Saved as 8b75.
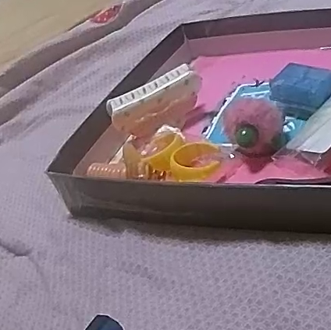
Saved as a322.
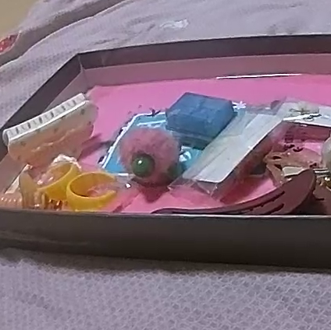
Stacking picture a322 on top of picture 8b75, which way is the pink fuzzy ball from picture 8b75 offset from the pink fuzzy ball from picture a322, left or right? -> Right
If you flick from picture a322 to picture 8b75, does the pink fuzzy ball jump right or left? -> Right
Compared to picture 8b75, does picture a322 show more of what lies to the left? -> No
